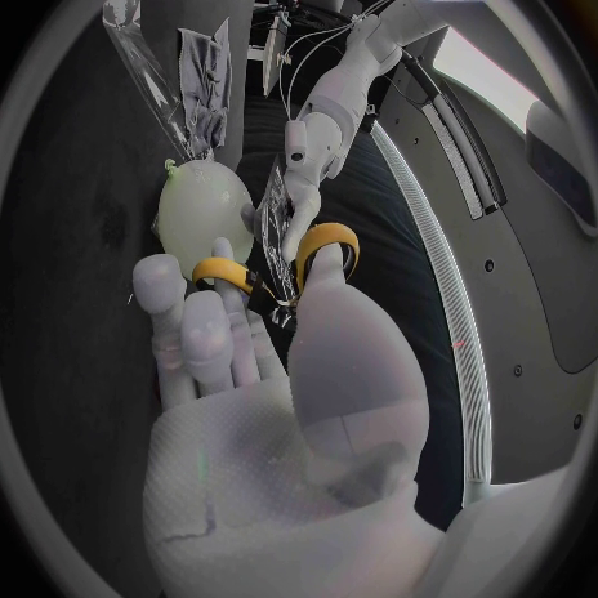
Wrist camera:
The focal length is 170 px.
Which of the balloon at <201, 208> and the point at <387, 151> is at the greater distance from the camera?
The point at <387, 151>.
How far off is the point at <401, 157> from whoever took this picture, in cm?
About 159.4 cm.
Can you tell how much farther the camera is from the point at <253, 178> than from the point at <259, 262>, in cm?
About 23.4 cm.
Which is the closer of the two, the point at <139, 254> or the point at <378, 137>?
The point at <139, 254>.
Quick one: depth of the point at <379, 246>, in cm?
About 119.6 cm.
